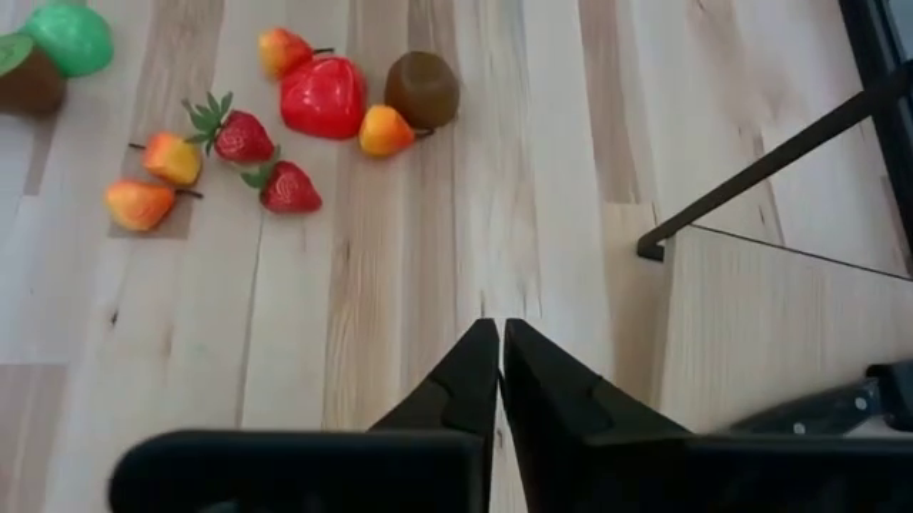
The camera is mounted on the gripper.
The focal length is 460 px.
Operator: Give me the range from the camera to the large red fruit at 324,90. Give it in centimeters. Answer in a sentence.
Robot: Measured from the camera, the large red fruit at 324,90 is 29.4 cm away.
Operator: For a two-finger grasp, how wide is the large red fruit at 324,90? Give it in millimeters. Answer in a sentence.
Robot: The true width of the large red fruit at 324,90 is 53 mm.
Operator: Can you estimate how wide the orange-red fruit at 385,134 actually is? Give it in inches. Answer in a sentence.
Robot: The estimated width of the orange-red fruit at 385,134 is 1.3 in.
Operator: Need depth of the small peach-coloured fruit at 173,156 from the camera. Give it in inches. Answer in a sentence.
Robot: The estimated depth of the small peach-coloured fruit at 173,156 from the camera is 10.6 in.
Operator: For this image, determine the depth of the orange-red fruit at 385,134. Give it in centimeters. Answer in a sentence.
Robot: The orange-red fruit at 385,134 has a depth from the camera of 28.8 cm.
